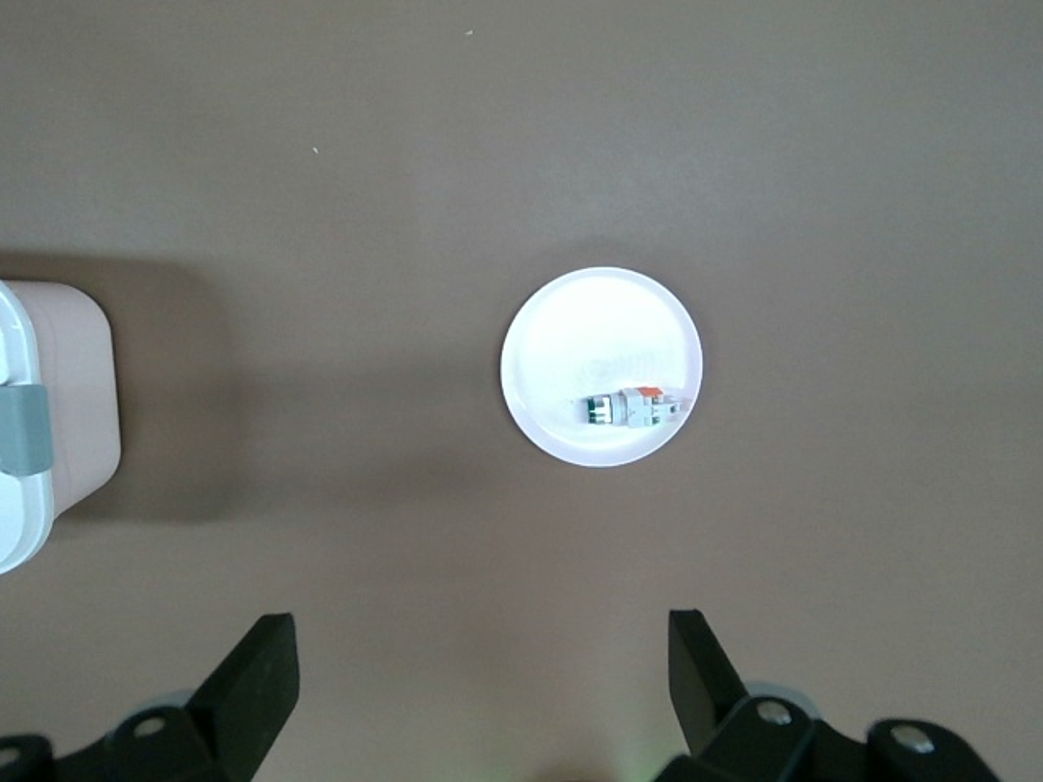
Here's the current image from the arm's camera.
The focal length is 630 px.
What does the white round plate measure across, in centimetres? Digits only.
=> 18.7
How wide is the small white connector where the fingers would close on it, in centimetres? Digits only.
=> 3.5
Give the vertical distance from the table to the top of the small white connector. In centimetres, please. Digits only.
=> 4.1
